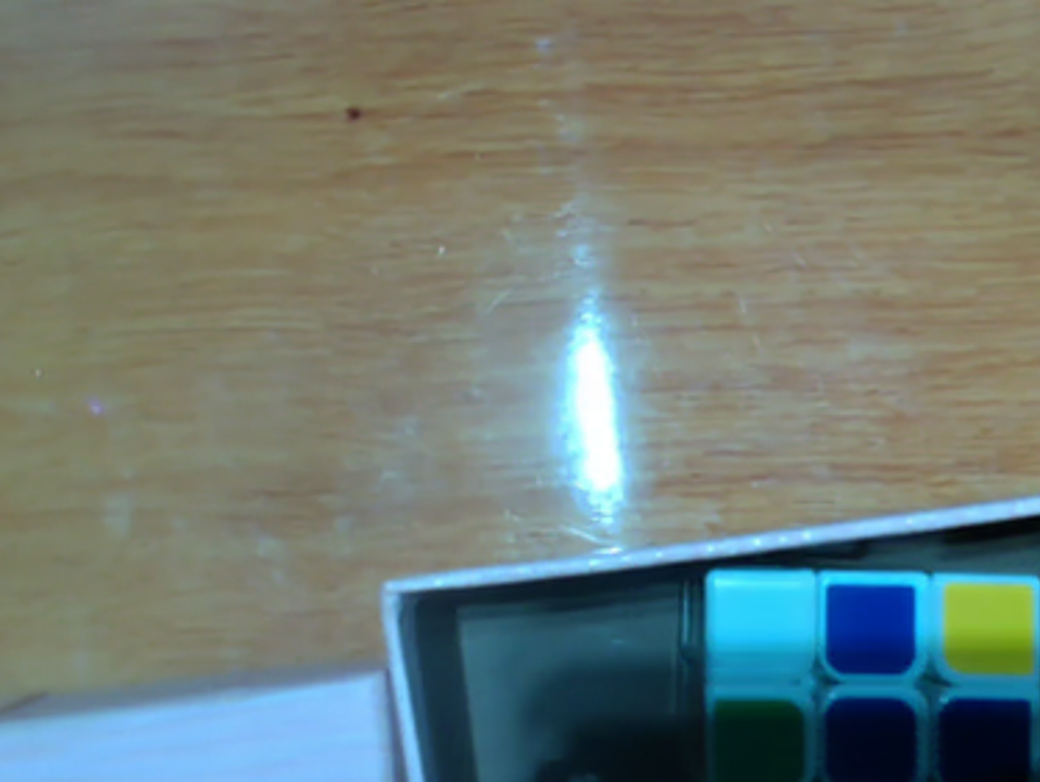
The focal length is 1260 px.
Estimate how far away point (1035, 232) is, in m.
0.27
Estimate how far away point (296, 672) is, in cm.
24.6
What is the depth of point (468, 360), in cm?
26.5
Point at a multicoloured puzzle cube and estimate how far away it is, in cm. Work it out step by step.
Pixel: (871, 663)
Edges: (708, 733), (1039, 740)
Size in the image = √((1039 − 708)² + (740 − 733)²) = 331 px
True size ≈ 5.3 cm
Distance = focal length × true size / size in the image = 1260 × 5.3 / 331 = 20.2 cm
